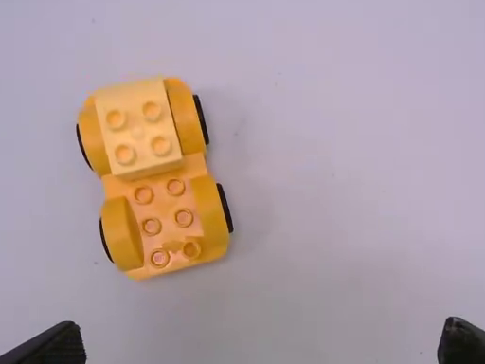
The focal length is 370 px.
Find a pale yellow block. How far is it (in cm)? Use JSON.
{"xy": [140, 129], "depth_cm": 16.5}
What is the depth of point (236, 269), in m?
0.20
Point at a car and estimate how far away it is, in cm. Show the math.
Pixel: (154, 175)
Endpoints: (129, 81), (177, 271)
Size in pixels = sqrt((177 - 129)^2 + (271 - 81)^2) = 196 px
Real size: about 9.1 cm
Distance from the camera = focal length * real size / size in pixels = 370 * 9.1 / 196 = 17.2 cm
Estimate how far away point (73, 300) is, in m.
0.19
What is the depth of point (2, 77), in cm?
20.1
